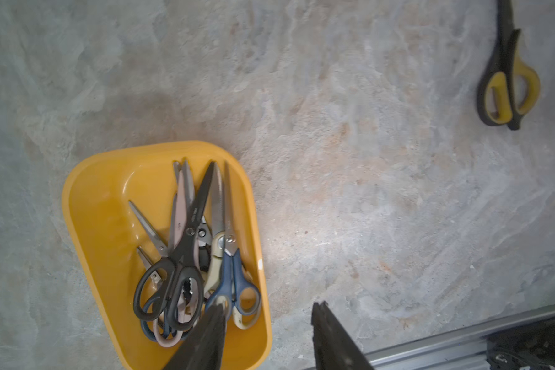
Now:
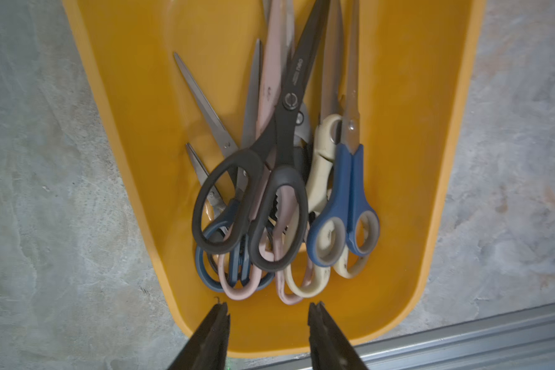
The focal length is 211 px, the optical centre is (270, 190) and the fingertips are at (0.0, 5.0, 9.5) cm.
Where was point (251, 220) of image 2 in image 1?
[168, 299]
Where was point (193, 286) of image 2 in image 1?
[137, 339]
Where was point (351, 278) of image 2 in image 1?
[246, 329]
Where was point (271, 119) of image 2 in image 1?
[181, 239]
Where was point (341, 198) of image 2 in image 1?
[226, 282]
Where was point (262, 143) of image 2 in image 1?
[176, 253]
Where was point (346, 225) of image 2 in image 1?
[230, 298]
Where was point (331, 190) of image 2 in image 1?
[221, 276]
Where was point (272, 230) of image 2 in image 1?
[189, 300]
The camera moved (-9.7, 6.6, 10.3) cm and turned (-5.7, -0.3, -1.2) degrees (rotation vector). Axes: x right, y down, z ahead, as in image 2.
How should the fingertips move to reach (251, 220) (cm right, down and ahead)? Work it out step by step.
Same point in image 1: (168, 299)
Lens distortion: small
With the camera's turn undone = (168, 299) rotated by (5.7, 0.3, 1.2) degrees = (172, 271)
Disparity in x = 172 - 251 = -79 px
Pixels from centre = 172 - 270 = -98 px
Depth = (focal length * move right - pixels from centre * move ahead) / disparity = (211 * (-9.7) - (-98) * 10.3) / (-79) = (-2046.7 - (-1009.4)) / (-79) = -1037.3 / (-79) = 13.1 cm
Right of the camera ~ -1.2 cm
Down from the camera ~ 1.7 cm
Offset = (right, down, depth) - fingertips = (-1.2, 1.7, 13.1) - (0.0, 5.0, 9.5) = (-1.2, -3.3, 3.6) cm
If I closed now, would that point be between the fingertips? no
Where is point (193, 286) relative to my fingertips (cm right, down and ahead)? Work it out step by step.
Same point in image 1: (137, 339)
Lens distortion: small
With the camera's turn undone = (137, 339) rotated by (5.7, 0.3, 1.2) degrees = (144, 307)
Disparity in x = 144 - 193 = -49 px
Pixels from centre = 144 - 270 = -126 px
Depth = (focal length * move right - pixels from centre * move ahead) / disparity = (211 * (-9.7) - (-126) * 10.3) / (-49) = (-2046.7 - (-1297.8)) / (-49) = -748.9 / (-49) = 15.3 cm
Right of the camera ~ -5.6 cm
Down from the camera ~ 6.4 cm
Offset = (right, down, depth) - fingertips = (-5.6, 6.4, 15.3) - (0.0, 5.0, 9.5) = (-5.6, 1.4, 5.8) cm
If I closed now, would that point be between the fingertips? no
